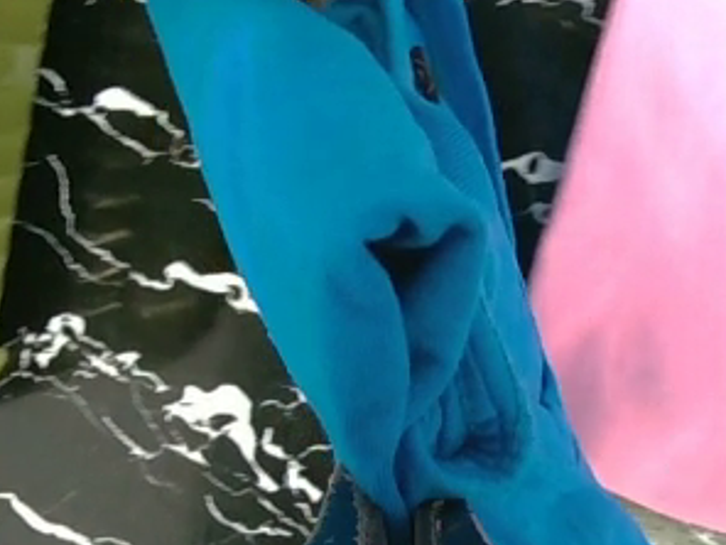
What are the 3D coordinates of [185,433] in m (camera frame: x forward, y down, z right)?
(0.414, 0.070, -0.076)

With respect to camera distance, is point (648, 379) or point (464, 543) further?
point (648, 379)

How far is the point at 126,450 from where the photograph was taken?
426 mm

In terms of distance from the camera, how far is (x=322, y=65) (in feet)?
0.549

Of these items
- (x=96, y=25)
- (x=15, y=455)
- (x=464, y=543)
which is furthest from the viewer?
(x=15, y=455)

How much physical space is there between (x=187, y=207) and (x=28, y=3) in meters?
0.093

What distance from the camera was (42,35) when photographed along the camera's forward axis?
38.1 cm

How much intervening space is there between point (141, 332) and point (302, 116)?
0.890 feet

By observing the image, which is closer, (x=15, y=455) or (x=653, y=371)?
(x=653, y=371)

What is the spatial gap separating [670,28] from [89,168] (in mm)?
235

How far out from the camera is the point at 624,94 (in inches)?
12.19

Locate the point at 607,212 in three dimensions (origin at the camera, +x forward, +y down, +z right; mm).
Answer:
(319, -20, 81)

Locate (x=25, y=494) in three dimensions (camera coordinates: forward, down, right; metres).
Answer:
(0.448, 0.104, -0.157)

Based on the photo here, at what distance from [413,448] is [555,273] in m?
0.202

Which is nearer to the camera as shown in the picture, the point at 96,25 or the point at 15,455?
the point at 96,25

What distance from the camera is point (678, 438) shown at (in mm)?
330

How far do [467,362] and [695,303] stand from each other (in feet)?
0.629

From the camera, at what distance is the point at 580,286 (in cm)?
32.8

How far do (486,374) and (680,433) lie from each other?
0.204 m

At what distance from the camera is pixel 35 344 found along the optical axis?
0.431 m

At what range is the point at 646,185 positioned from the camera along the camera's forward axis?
313 millimetres

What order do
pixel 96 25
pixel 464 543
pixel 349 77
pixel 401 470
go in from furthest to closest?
pixel 96 25 → pixel 349 77 → pixel 401 470 → pixel 464 543

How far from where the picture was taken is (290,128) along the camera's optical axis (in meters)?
0.159
